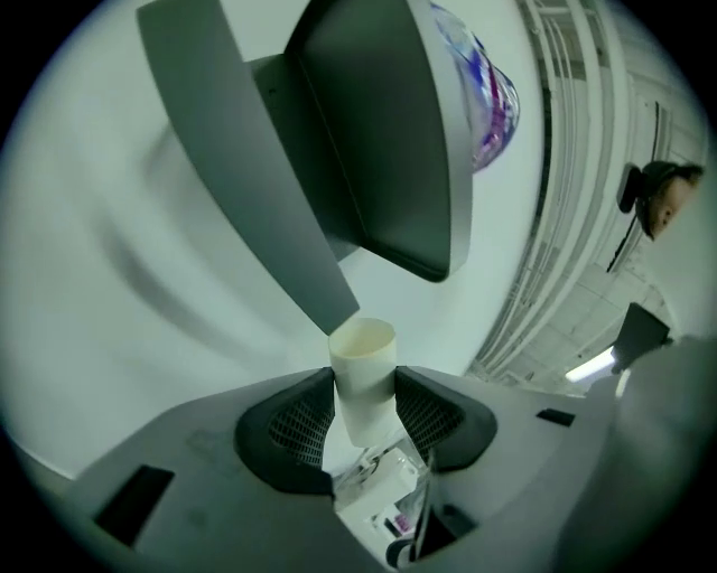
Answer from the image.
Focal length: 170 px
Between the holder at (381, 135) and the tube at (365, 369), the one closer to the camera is the holder.
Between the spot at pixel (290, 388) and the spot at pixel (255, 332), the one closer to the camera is the spot at pixel (290, 388).
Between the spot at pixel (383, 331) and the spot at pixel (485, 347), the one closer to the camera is the spot at pixel (383, 331).
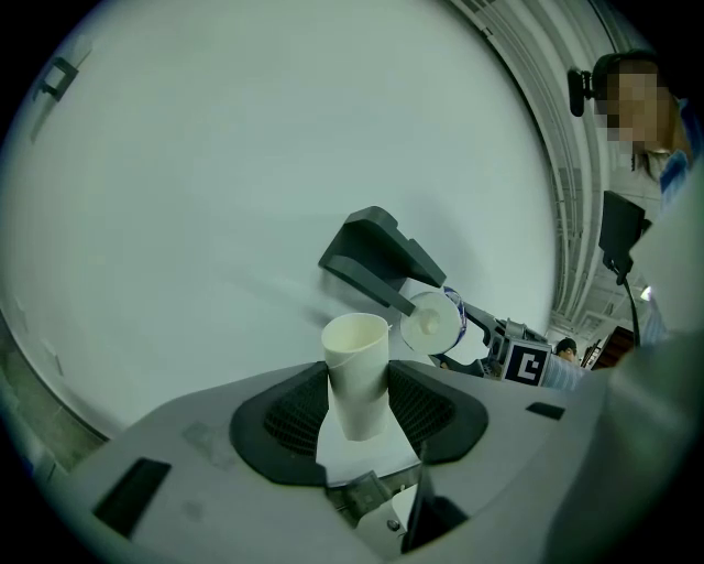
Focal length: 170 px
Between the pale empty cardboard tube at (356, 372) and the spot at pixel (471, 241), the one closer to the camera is the pale empty cardboard tube at (356, 372).
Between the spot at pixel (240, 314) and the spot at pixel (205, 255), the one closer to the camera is the spot at pixel (205, 255).
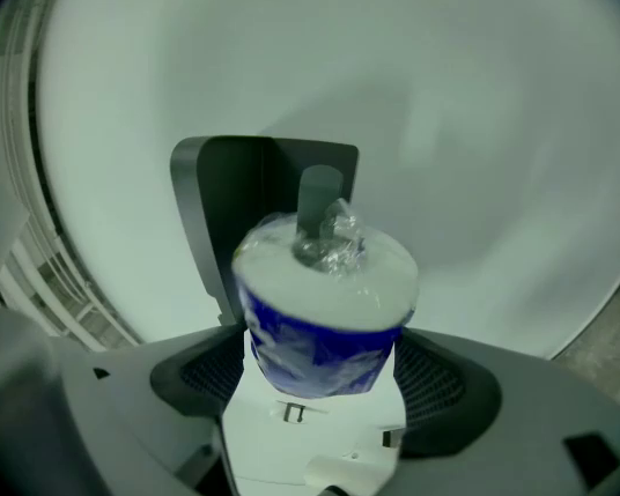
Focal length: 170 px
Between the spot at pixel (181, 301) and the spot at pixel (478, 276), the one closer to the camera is the spot at pixel (478, 276).
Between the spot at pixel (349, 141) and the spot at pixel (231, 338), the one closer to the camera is the spot at pixel (231, 338).
